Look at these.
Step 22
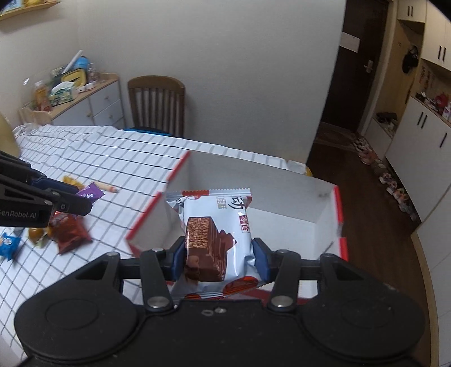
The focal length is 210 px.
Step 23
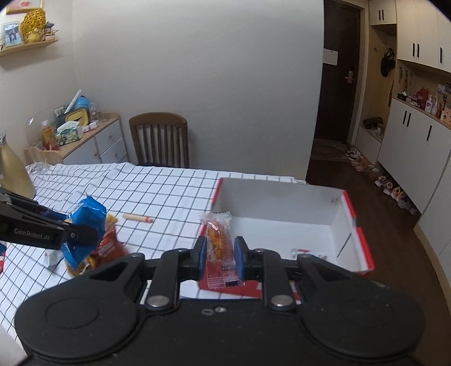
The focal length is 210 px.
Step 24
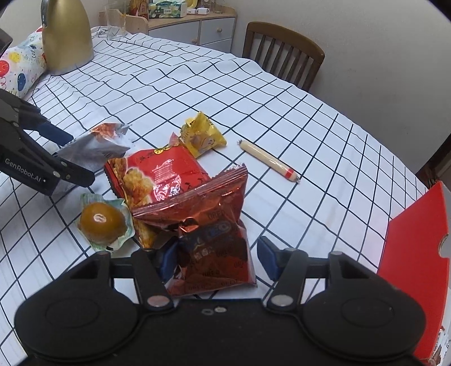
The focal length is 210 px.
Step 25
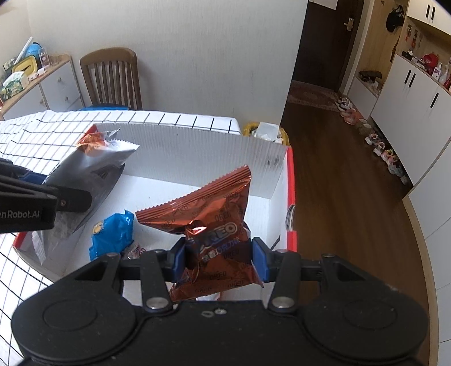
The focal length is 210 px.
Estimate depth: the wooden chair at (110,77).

about 100.3 centimetres

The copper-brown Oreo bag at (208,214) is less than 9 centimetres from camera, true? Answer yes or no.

no

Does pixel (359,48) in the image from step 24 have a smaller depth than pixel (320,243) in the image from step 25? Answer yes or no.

yes

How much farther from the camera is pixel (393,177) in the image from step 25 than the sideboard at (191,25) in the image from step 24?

85.2 centimetres

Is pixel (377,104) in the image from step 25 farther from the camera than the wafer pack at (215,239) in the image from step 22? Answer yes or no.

yes

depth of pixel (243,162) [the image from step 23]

about 140.1 centimetres

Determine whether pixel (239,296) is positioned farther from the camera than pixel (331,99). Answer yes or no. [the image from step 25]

no

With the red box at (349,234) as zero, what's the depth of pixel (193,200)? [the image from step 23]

about 21.5 centimetres

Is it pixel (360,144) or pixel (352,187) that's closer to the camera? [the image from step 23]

pixel (352,187)

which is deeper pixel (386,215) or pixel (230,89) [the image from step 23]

pixel (386,215)

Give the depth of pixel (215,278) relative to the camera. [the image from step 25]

about 12.3 centimetres

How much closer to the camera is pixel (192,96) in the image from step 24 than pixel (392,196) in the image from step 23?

135.5 centimetres

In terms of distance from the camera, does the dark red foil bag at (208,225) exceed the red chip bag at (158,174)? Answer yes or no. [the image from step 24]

no

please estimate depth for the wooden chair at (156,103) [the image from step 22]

about 120.5 centimetres

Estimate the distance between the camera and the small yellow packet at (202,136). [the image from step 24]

about 23.0 centimetres

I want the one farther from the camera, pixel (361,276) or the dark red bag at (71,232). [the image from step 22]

the dark red bag at (71,232)

